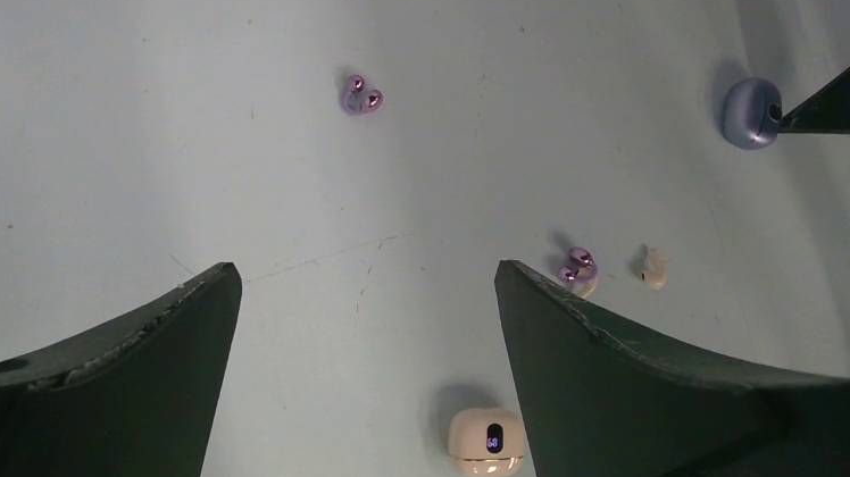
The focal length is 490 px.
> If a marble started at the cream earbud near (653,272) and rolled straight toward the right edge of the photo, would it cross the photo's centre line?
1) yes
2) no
2
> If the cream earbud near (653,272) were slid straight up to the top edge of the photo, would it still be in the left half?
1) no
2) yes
1
